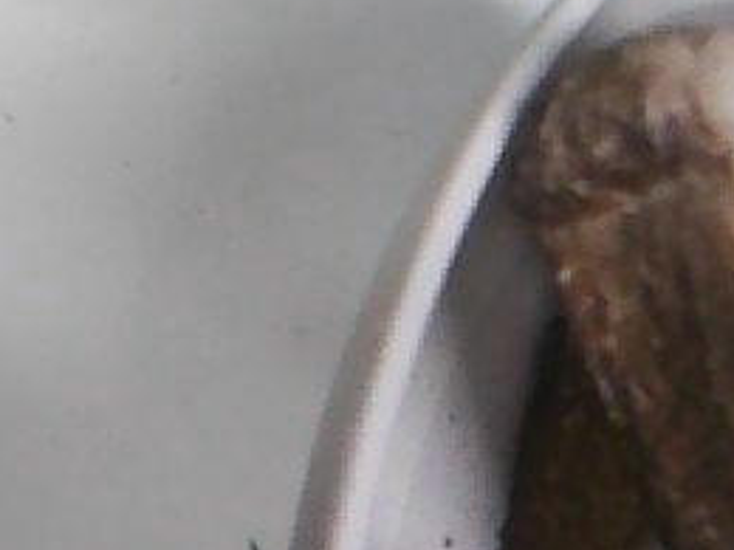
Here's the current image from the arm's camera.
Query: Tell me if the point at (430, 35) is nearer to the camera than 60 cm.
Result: yes
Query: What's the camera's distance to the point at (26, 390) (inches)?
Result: 8.6
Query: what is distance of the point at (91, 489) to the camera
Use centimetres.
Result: 22.4
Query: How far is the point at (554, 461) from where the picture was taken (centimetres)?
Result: 14.8
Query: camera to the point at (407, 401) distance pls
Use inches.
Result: 5.5
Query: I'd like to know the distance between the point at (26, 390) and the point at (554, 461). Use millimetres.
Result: 102
